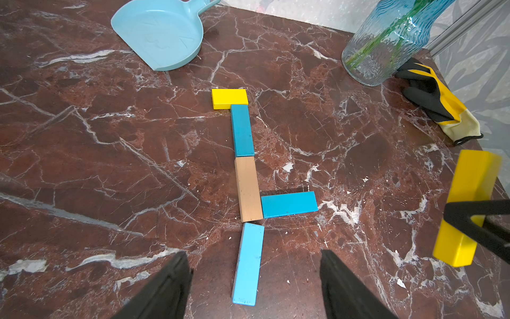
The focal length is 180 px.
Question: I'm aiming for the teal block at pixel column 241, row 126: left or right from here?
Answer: left

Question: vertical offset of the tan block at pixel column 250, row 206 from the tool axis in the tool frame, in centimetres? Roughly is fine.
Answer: 9 centimetres down

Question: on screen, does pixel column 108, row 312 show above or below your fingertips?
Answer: below

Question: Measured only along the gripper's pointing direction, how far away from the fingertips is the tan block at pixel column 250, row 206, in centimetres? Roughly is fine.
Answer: approx. 14 centimetres

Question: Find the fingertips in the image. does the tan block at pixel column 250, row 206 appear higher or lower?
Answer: higher

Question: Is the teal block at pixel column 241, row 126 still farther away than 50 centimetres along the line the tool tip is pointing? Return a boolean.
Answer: false

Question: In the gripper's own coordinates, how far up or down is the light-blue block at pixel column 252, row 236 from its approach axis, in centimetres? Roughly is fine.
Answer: 11 centimetres down

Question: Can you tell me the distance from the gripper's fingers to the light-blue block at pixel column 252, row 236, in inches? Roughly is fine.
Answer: approx. 6 inches

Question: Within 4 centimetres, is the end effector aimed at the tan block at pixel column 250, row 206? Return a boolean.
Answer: false

